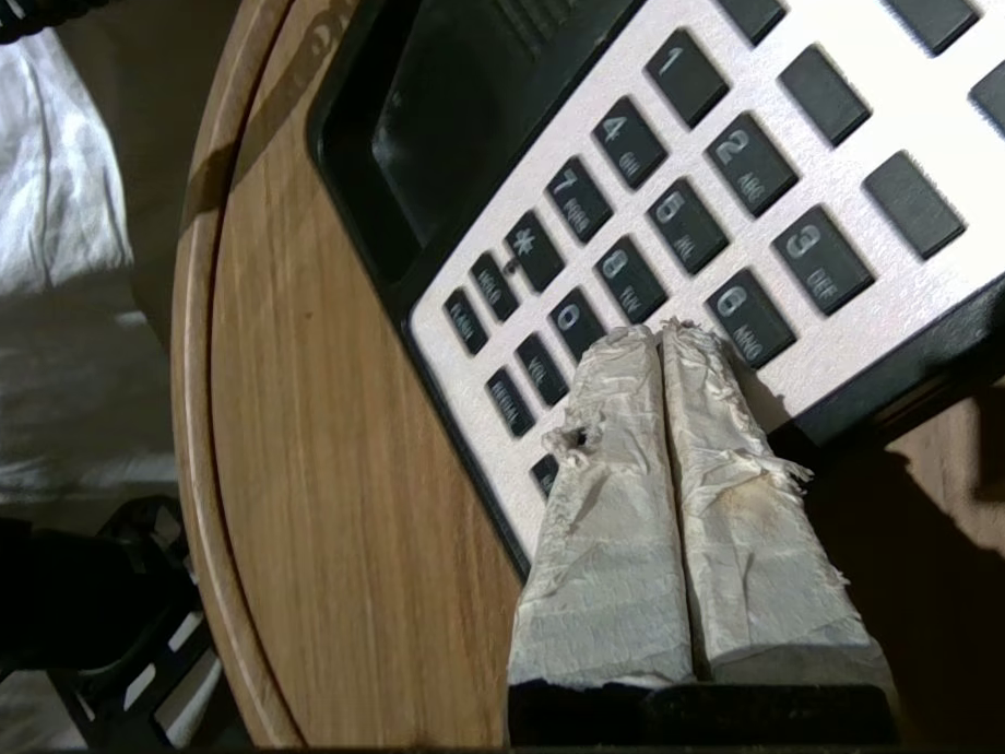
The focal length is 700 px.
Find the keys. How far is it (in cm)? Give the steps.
Pixel: (681, 223)
Edges: (664, 194), (711, 259)
Apparent span = √((711 - 664)² + (259 - 194)²) = 80 px
True span ≈ 1.6 cm
Distance from the camera = focal length · true span / apparent span = 700 · 1.6 / 80 = 14.0 cm
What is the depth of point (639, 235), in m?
0.138
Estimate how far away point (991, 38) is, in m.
0.100
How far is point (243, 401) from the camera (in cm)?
27.8
